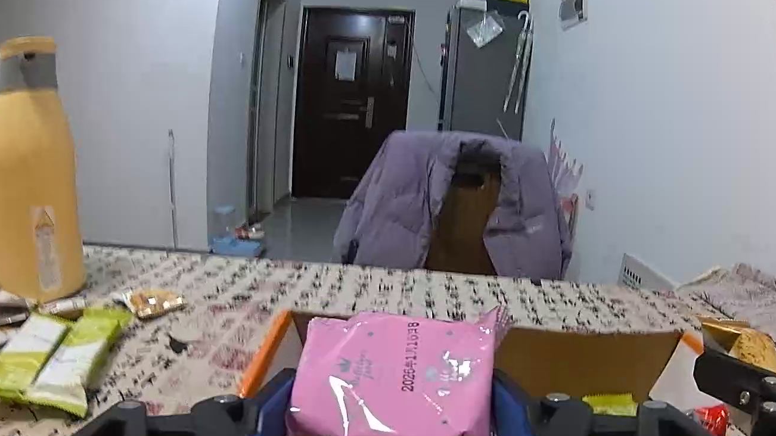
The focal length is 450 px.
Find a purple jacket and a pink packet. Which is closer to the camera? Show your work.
Purple jacket: at (389, 220), depth ~ 111.9 cm
Pink packet: at (389, 392), depth ~ 13.3 cm
Compare the depths: 13.3 < 111.9
Answer: pink packet
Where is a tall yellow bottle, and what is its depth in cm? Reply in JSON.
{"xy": [25, 147], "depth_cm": 34.2}
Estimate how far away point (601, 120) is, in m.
1.694
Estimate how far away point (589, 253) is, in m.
1.787
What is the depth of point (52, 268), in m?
0.397
